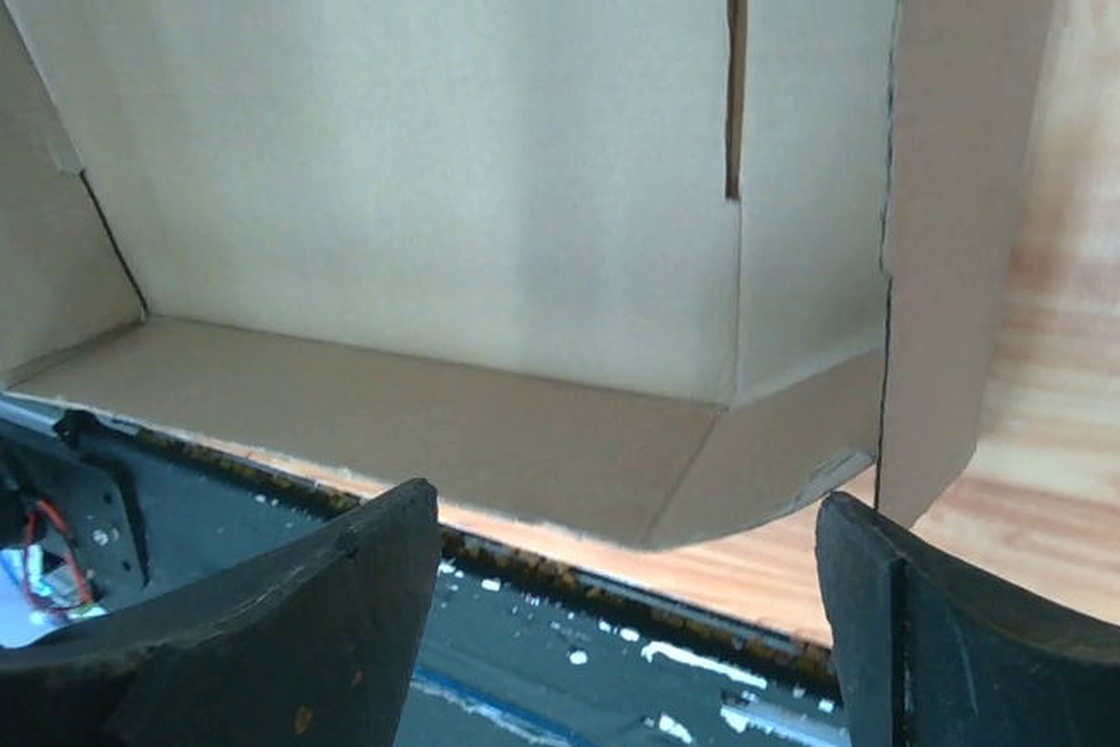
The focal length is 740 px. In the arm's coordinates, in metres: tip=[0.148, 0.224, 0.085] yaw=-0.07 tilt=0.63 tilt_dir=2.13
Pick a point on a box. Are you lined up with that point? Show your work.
Box: at (497, 249)
Spot straight below the gripper: (737, 384)
Gap right in the picture: about -0.078 m
Gap up in the picture: about 0.035 m
Picture right, in the arm's axes = (cos(yaw), sin(yaw)) = (cos(-0.07), sin(-0.07)) = (0.998, -0.070)
Picture up, in the arm's axes = (-sin(yaw), cos(yaw)) = (0.070, 0.998)
Move = gap right * picture right + gap up * picture up = -0.078 * (0.998, -0.070) + 0.035 * (0.070, 0.998) = (-0.075, 0.040) m
New position = tip + move = (0.148, 0.224) + (-0.075, 0.040) = (0.073, 0.264) m
Distance to move = sqrt((-0.075)^2 + 0.040^2) = 0.085 m
Lined up (within 0.02 m)? 0.085 >= 0.02, so no
